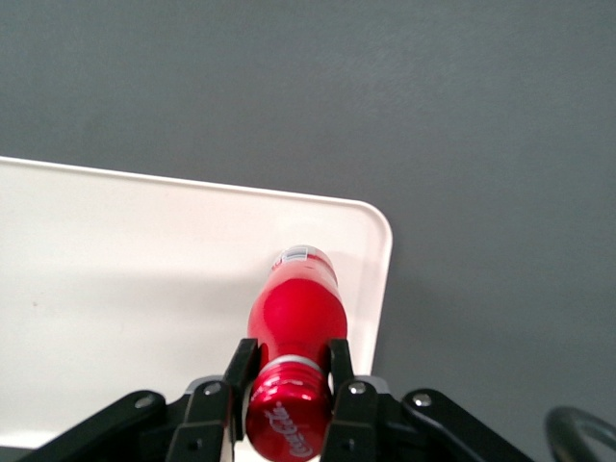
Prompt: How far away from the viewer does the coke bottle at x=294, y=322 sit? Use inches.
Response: 5.9 in.

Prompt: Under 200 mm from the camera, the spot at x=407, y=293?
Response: No.

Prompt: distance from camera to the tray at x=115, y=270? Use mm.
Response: 322 mm.

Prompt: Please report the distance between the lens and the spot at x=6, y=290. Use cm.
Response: 32.1 cm.

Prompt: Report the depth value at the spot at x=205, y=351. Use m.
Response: 0.339 m.

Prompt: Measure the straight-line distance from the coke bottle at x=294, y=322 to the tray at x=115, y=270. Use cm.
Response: 23.8 cm.

